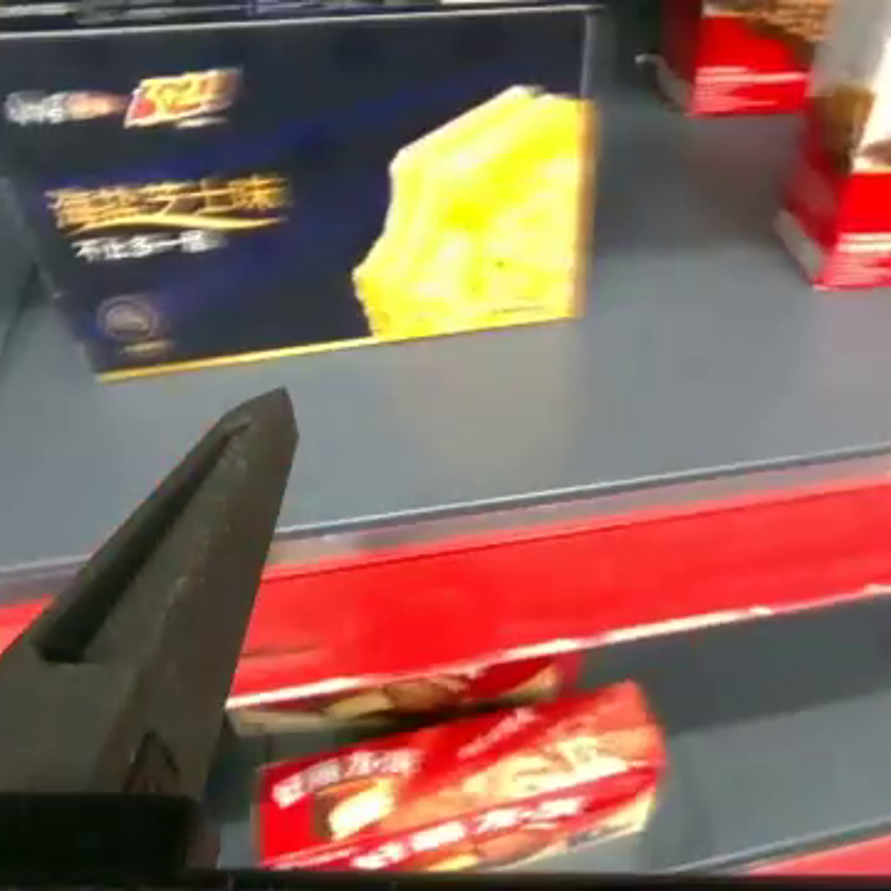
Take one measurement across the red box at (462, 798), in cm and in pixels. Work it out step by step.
Real span: about 24.6 cm
Edge pixels: (260, 844), (665, 752)
Apparent span = sqrt((665 - 260)^2 + (844 - 752)^2) = 415 px
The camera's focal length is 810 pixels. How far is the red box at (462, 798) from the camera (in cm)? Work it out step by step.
Depth = focal length * real span / apparent span = 810 * 24.6 / 415 = 48.0 cm
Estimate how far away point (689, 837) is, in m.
0.567
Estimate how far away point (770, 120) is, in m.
0.438
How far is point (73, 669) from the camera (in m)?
0.073
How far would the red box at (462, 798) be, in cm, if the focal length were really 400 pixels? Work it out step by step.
Depth = focal length * real span / apparent span = 400 * 24.6 / 415 = 23.7 cm
